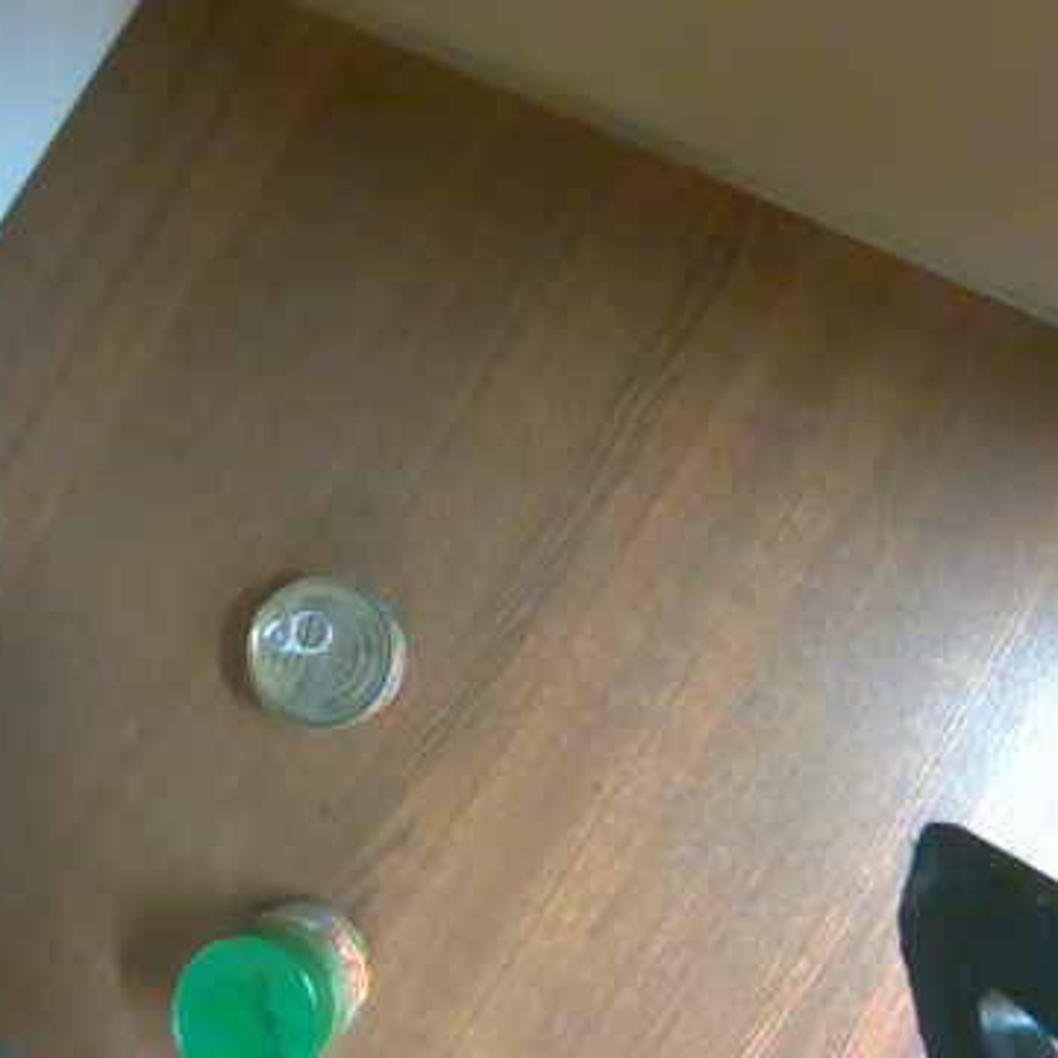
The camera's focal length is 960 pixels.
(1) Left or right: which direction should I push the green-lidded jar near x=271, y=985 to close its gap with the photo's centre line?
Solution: Right.
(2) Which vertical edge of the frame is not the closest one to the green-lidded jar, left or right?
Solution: Right.
